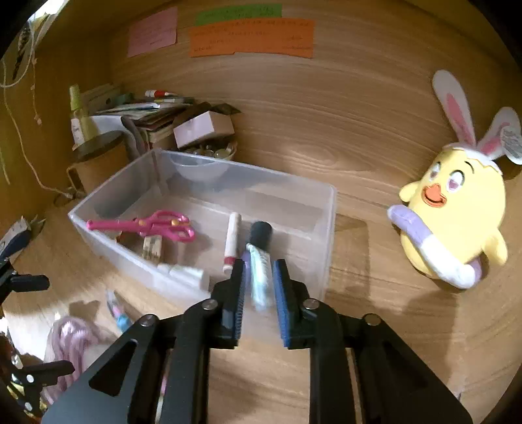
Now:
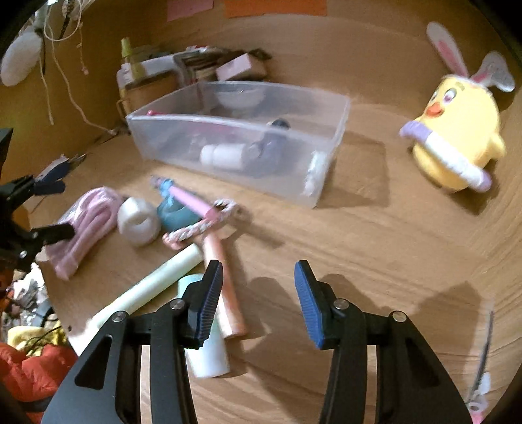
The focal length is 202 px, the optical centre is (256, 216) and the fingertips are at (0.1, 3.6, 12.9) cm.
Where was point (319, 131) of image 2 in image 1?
[295, 219]
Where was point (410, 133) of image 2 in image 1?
[402, 227]
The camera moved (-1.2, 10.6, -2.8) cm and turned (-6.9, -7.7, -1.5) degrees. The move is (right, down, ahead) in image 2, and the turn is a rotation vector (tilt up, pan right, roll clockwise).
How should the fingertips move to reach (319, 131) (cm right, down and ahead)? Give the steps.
Same point in image 1: (295, 219)
Lens distortion: too large to triangulate
Depth by eye: about 27.3 cm
Right of the camera: about 9.4 cm
Down from the camera: about -12.8 cm
Offset = (right, down, depth) - fingertips = (9.4, -12.8, 27.3) - (0.1, 3.6, 12.9) = (9.3, -16.4, 14.4) cm
If I closed now, would that point be between the fingertips? no
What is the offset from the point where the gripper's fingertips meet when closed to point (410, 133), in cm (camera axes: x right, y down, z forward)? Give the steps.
Same point in image 1: (402, 227)
Lens distortion: too large to triangulate
Depth by eye: about 19.6 cm
Right of the camera: about 20.7 cm
Down from the camera: about -11.2 cm
Offset = (right, down, depth) - fingertips = (20.7, -11.2, 19.6) - (0.1, 3.6, 12.9) = (20.6, -14.8, 6.7) cm
If I closed now, would that point be between the fingertips? no
